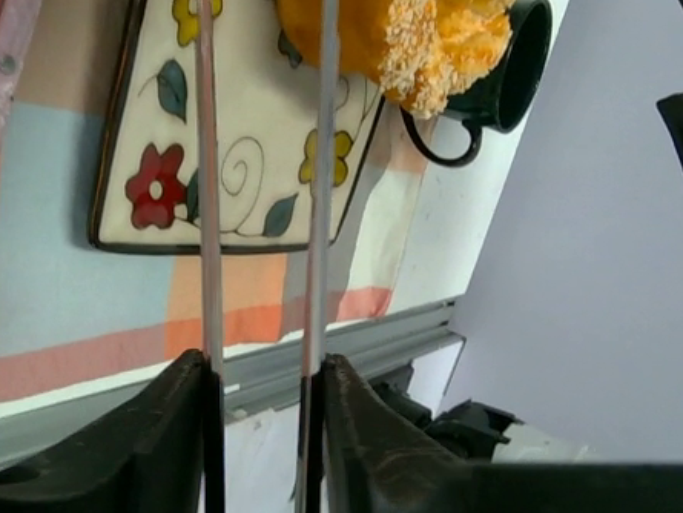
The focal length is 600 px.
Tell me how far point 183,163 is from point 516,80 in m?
0.274

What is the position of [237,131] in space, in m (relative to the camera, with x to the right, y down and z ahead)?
(-0.055, -0.065, 0.314)

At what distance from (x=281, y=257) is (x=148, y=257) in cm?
11.3

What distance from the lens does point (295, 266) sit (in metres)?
0.418

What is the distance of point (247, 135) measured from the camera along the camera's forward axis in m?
0.323

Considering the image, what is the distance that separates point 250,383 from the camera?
0.435 meters

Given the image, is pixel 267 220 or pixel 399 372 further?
pixel 399 372

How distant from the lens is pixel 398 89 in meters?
0.309

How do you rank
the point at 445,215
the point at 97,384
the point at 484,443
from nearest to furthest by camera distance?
the point at 97,384
the point at 484,443
the point at 445,215

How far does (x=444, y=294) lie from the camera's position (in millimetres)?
752

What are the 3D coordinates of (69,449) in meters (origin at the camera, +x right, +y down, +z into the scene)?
(-0.040, 0.028, 0.084)

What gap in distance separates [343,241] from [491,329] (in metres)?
0.471

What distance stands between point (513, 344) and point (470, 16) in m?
0.617

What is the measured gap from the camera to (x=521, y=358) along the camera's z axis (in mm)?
858

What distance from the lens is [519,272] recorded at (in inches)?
33.58

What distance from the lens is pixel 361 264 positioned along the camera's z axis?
1.659ft

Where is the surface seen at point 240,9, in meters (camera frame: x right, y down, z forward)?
(-0.048, -0.115, 0.286)

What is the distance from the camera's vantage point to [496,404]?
2.886 ft

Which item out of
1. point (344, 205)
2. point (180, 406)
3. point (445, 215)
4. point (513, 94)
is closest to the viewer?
point (180, 406)

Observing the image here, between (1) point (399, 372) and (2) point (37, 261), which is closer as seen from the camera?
(2) point (37, 261)

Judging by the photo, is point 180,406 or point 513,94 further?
point 513,94

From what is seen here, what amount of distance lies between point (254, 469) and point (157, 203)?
284mm

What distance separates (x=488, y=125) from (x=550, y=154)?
0.441 metres
